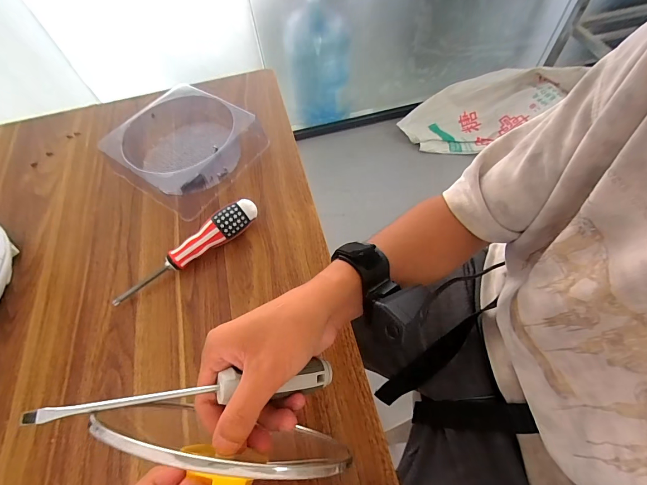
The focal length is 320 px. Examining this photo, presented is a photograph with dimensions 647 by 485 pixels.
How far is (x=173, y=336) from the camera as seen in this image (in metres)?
0.34

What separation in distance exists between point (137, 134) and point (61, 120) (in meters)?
0.16

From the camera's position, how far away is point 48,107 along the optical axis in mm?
1004

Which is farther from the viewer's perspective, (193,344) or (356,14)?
(356,14)

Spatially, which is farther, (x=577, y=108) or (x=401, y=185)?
(x=401, y=185)

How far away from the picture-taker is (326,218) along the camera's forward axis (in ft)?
4.29

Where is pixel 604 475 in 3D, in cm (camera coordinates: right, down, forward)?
(21.6, 17.9, 24.8)

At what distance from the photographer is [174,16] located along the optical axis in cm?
115.7

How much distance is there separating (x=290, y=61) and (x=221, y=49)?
0.28 m

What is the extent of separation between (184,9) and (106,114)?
0.84 m

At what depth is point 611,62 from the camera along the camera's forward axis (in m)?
0.23

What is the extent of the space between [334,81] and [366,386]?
4.333 feet

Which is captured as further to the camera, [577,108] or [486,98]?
[486,98]

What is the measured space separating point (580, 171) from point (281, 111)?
1.360 ft

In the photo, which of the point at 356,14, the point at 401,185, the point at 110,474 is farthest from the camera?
the point at 401,185

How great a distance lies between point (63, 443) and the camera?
0.30 meters

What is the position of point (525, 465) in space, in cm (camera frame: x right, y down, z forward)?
(23.8, 26.3, 38.0)

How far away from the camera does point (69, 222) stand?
0.43 metres

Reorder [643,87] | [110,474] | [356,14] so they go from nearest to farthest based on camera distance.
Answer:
[643,87]
[110,474]
[356,14]

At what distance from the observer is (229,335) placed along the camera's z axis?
22.1 cm

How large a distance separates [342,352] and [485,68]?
1.60m

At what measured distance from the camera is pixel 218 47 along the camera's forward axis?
1.28m

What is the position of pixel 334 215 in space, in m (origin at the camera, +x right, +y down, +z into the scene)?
(0.046, -0.109, 1.305)
